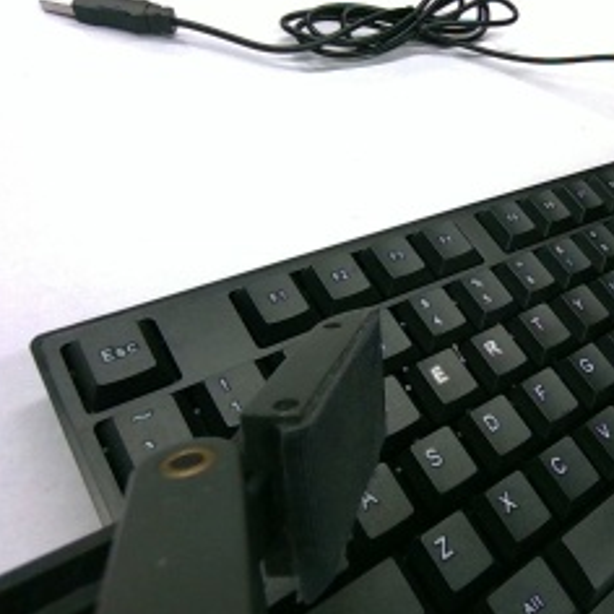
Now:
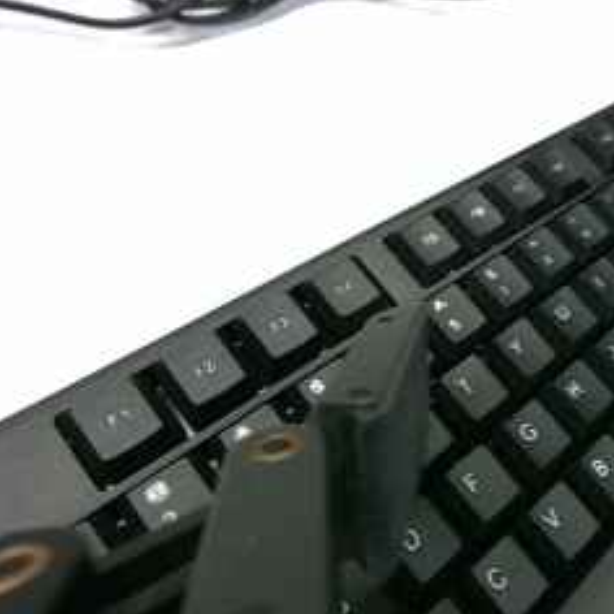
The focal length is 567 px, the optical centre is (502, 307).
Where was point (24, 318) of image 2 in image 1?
[193, 240]
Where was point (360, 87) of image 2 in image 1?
[452, 117]
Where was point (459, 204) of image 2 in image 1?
[535, 198]
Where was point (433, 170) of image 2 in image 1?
[507, 183]
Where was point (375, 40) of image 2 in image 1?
[465, 86]
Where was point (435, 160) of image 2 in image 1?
[510, 176]
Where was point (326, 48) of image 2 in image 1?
[427, 86]
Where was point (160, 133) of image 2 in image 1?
[298, 129]
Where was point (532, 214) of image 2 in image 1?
[592, 215]
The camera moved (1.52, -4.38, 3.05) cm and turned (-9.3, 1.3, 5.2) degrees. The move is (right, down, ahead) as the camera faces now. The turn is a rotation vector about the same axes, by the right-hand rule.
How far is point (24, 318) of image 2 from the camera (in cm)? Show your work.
In image 1: (193, 240)
Lens distortion: small
Corrected for the turn = (193, 240) rotated by (9.3, -1.3, -5.2) degrees = (157, 173)
Disparity in y = 173 - 318 = -145 px
Pixels from centre = 173 - 307 = -134 px
Depth = (focal length · move down - pixels from centre · move ahead) / disparity = (567 · (-4.38) - (-134) · 3.05) / (-145) = (-2483.46 - (-408.7)) / (-145) = -2074.76 / (-145) = 14.3 cm
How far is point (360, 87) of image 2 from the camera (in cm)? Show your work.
In image 1: (452, 117)
Lens distortion: small
Corrected for the turn = (452, 117) rotated by (9.3, -1.3, -5.2) degrees = (412, 14)
Disparity in y = 14 - 87 = -73 px
Pixels from centre = 14 - 307 = -293 px
Depth = (focal length · move down - pixels from centre · move ahead) / disparity = (567 · (-4.38) - (-293) · 3.05) / (-73) = (-2483.46 - (-893.65)) / (-73) = -1589.81 / (-73) = 21.8 cm
